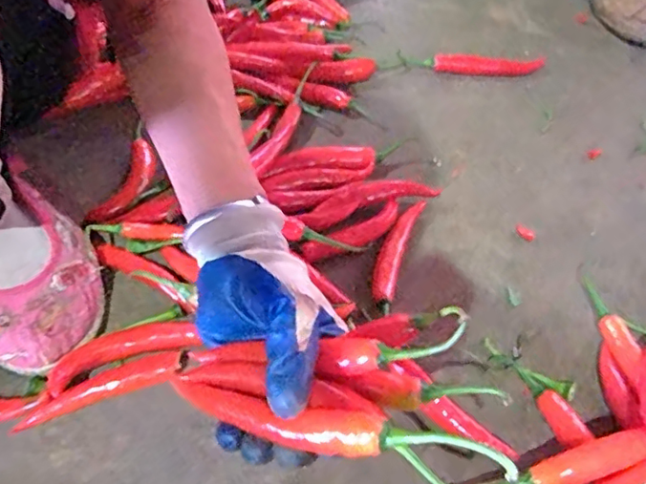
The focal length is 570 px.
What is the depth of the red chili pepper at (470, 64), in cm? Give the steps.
Endpoints: (398, 60), (540, 69)
True size ≈ 16.0 cm
Size in the image = √((540 - 398)² + (69 - 60)²) = 142 px
Depth = focal length × true size / size in the image = 570 × 16.0 / 142 = 64.2 cm
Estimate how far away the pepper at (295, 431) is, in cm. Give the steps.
Endpoints: (171, 384), (383, 425)
True size ≈ 11.2 cm
Size in the image = √((383 - 171)² + (425 - 384)²) = 216 px
Depth = focal length × true size / size in the image = 570 × 11.2 / 216 = 29.6 cm
